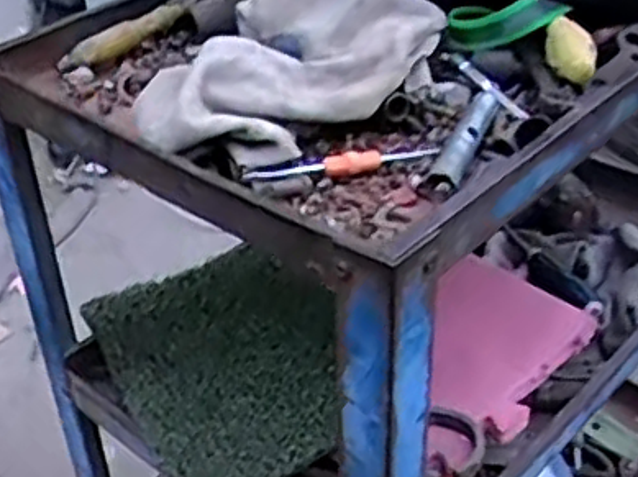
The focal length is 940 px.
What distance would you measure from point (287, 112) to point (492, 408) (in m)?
0.324

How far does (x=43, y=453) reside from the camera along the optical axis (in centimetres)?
131.6

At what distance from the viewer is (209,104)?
22.76 inches

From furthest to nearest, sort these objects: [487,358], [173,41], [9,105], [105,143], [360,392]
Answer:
[487,358] > [173,41] > [9,105] > [105,143] > [360,392]

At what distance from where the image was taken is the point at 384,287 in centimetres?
46.9

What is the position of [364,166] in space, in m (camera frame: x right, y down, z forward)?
(0.028, -0.045, 0.587)

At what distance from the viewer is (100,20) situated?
69.9 centimetres

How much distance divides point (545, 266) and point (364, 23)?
0.389 m

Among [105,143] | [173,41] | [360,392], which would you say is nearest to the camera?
[360,392]

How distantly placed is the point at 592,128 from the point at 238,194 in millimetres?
237

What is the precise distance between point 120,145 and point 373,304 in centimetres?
20.5

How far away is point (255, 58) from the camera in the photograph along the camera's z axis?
60.0 cm

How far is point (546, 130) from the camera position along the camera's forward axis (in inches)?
22.62

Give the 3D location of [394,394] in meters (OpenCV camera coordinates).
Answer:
(0.042, 0.087, 0.525)

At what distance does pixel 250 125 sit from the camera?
21.96 inches

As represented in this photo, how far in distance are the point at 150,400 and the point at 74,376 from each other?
7.5 centimetres

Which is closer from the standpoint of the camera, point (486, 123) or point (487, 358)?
point (486, 123)

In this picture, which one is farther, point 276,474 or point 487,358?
point 487,358

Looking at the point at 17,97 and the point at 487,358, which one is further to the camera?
the point at 487,358

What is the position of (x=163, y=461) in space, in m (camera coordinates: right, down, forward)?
(-0.123, 0.176, 0.734)

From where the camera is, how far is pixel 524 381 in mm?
793

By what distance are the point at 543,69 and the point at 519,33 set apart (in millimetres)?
44

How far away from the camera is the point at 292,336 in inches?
32.53
